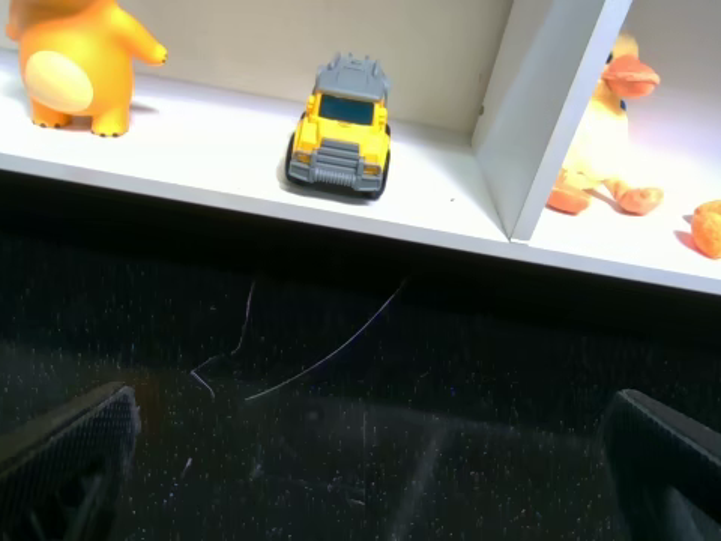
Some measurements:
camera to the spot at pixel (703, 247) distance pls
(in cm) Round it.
32 cm
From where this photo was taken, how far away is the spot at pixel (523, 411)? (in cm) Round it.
32 cm
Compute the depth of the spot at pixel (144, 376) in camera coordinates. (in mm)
281 mm
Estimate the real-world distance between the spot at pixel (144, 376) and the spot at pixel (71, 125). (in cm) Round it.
19 cm
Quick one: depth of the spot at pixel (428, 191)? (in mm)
340 mm
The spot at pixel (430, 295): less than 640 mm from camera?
Yes
